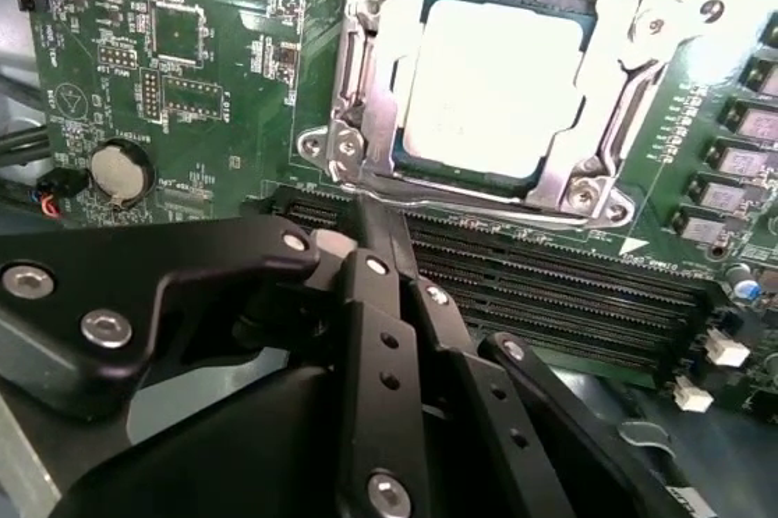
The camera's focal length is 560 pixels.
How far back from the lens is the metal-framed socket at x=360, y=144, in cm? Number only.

16.3

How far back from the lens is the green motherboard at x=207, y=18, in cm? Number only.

16.1

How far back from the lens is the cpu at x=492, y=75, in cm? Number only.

14.4

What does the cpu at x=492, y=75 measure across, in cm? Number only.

4.4

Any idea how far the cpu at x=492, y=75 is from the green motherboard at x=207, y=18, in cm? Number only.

8.3

